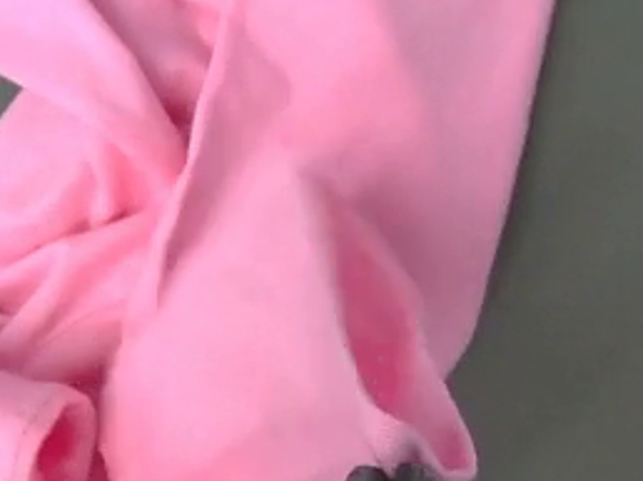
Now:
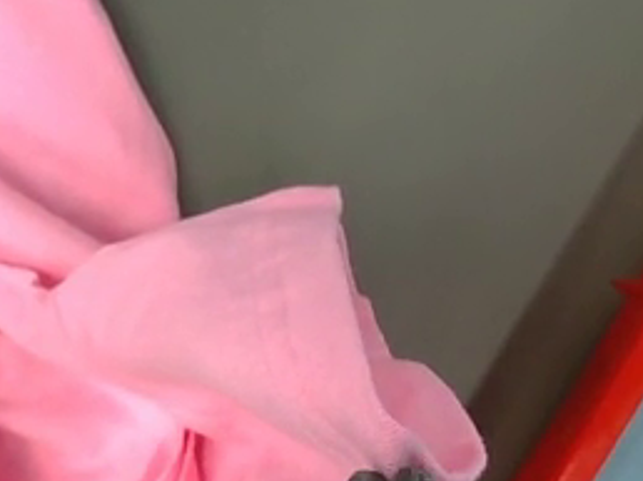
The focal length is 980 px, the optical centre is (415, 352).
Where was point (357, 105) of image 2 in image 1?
out of view
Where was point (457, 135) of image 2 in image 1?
out of view
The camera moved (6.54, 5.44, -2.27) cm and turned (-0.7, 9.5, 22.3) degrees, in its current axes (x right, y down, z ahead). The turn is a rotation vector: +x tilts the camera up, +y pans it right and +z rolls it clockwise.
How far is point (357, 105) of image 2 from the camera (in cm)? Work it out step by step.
Match in image 1: out of view, so can't triangulate
Depth ≈ 38.9 cm
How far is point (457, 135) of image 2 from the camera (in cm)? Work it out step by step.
Match in image 1: out of view, so can't triangulate
Depth ≈ 39.8 cm
